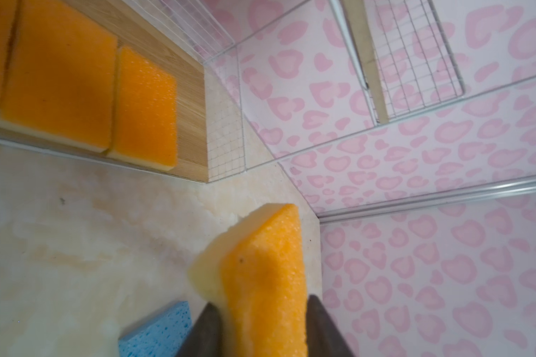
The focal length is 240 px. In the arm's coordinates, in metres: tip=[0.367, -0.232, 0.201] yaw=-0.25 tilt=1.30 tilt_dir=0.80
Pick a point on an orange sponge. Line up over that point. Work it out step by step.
Orange sponge: pixel (56, 102)
Going straight down, the gripper lands at: (261, 310)
Error right in the picture ≈ -0.053 m
Error up in the picture ≈ 0.137 m
Picture right, in the arm's axes = (cos(yaw), sin(yaw)) = (cos(-0.25), sin(-0.25)) = (0.969, -0.247)
Picture up, in the arm's axes = (-sin(yaw), cos(yaw)) = (0.247, 0.969)
Move = error right × picture right + error up × picture up = -0.053 × (0.969, -0.247) + 0.137 × (0.247, 0.969) = (-0.018, 0.146) m
New position = tip + move = (0.367, -0.232) + (-0.018, 0.146) = (0.349, -0.086) m
Distance to move = √((-0.018)² + 0.146²) = 0.147 m
Lined up to begin with (within 0.02 m)? 0.147 ≥ 0.02, so no
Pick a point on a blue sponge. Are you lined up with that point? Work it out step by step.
Blue sponge: pixel (148, 349)
Going straight down, the gripper lands at: (261, 310)
Error right in the picture ≈ 0.093 m (as if seen from straight overhead; perspective puts the point's pixel left of the landing spot)
Error up in the picture ≈ -0.025 m
Picture right, in the arm's axes = (cos(yaw), sin(yaw)) = (cos(-0.25), sin(-0.25)) = (0.969, -0.247)
Picture up, in the arm's axes = (-sin(yaw), cos(yaw)) = (0.247, 0.969)
Move = error right × picture right + error up × picture up = 0.093 × (0.969, -0.247) + (-0.025) × (0.247, 0.969) = (0.084, -0.047) m
New position = tip + move = (0.367, -0.232) + (0.084, -0.047) = (0.451, -0.279) m
Distance to move = √(0.084² + (-0.047)²) = 0.096 m
Lined up (within 0.02 m)? 0.096 ≥ 0.02, so no
